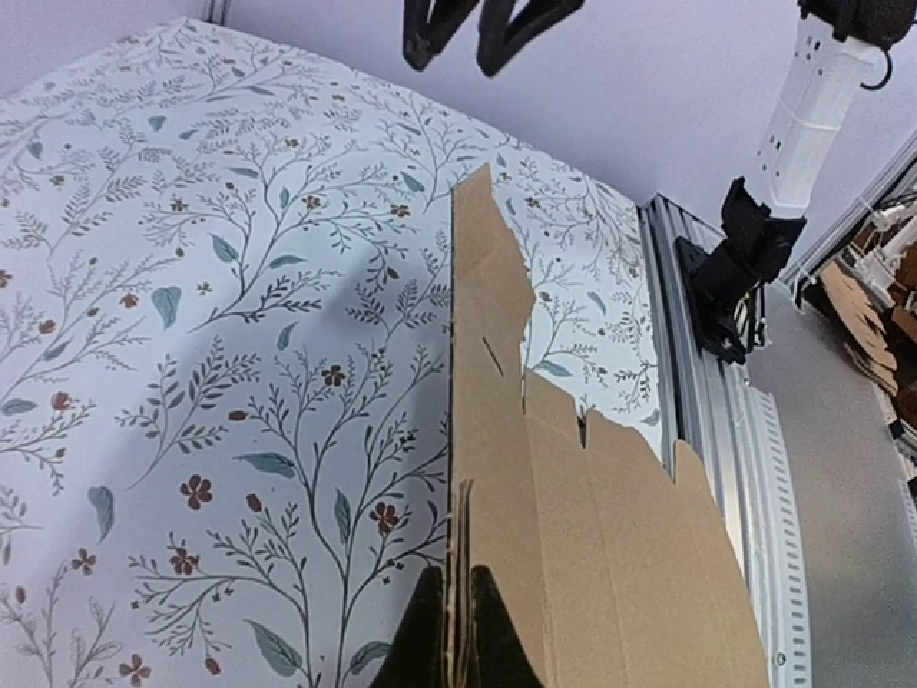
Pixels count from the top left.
To be level with the cardboard at x=609, y=558, the gripper must still advance 104 mm.
Viewed through the wrist-mounted camera, the sheet at x=227, y=242 is displaced vertically from the gripper's boresight by 15 mm up.
The gripper's remaining advance to be level with the sheet at x=227, y=242 is 246 mm.
